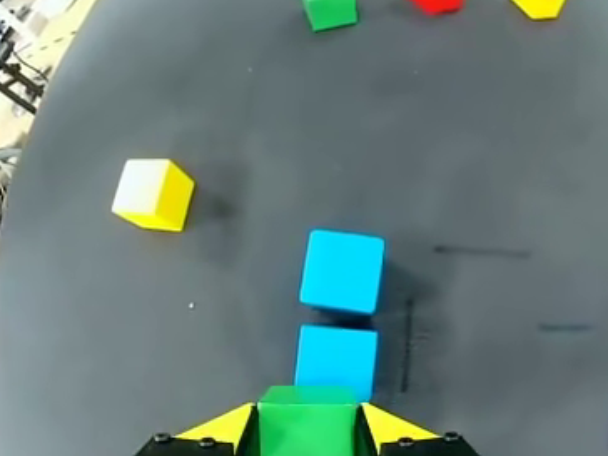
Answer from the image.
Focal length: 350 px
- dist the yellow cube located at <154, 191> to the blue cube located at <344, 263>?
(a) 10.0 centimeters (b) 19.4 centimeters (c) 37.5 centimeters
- a
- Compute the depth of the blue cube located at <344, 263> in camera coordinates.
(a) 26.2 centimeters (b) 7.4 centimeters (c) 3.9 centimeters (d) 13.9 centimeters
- d
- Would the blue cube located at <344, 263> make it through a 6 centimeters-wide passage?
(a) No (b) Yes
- b
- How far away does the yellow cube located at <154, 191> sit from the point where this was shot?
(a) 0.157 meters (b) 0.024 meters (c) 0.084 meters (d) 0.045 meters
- a
